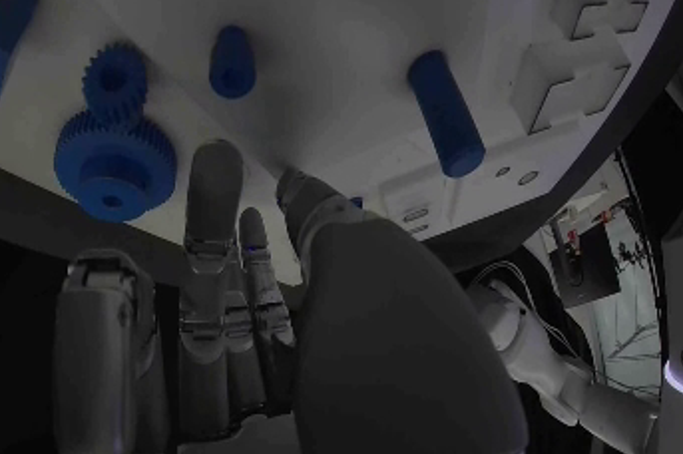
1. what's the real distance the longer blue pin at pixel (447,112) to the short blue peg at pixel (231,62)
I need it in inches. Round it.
Estimated: 3 inches.
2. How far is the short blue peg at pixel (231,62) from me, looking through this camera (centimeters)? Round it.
It's 6 centimeters away.
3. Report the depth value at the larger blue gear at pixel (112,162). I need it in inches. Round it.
The depth is 4 inches.
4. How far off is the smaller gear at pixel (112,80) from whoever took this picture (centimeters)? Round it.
Maybe 7 centimeters.
